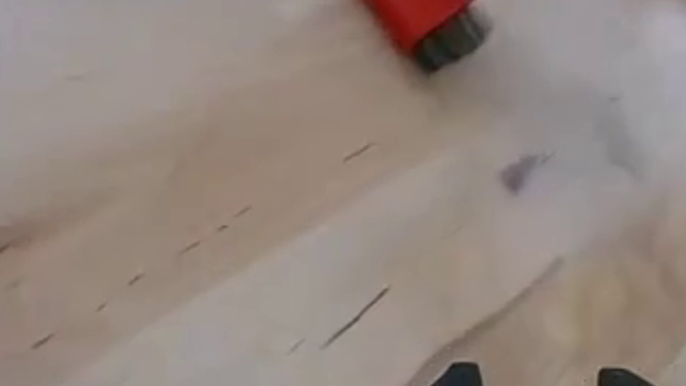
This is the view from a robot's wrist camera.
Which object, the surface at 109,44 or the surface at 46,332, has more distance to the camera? The surface at 109,44 is deeper.
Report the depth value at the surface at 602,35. Looks like 25.0 cm.
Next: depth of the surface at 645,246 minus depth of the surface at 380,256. The surface at 645,246 is farther by 4.6 cm.
